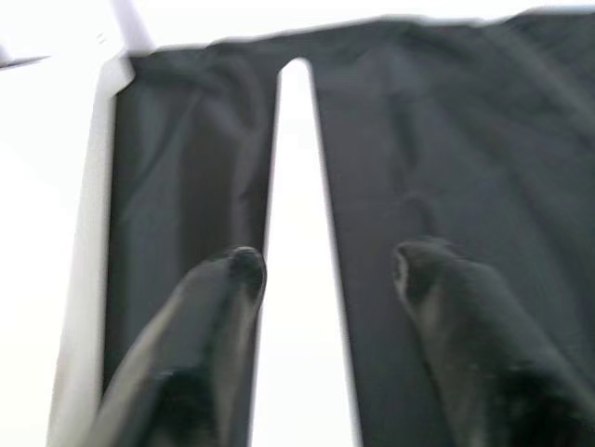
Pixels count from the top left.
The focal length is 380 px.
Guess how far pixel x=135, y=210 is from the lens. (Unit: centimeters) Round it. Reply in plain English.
The range from the camera to pixel x=135, y=210 is 30 cm.
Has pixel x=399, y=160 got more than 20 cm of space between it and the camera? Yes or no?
Yes.
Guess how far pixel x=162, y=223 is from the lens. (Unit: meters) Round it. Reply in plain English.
From the viewpoint of this photo, pixel x=162, y=223 is 0.29 m away.
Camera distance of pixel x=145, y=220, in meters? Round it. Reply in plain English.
In camera coordinates, pixel x=145, y=220 has a depth of 0.29 m.
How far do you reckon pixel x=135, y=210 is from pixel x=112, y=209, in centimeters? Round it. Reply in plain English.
The estimated distance from pixel x=112, y=209 to pixel x=135, y=210 is 2 cm.
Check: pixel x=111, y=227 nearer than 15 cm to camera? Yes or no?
No.
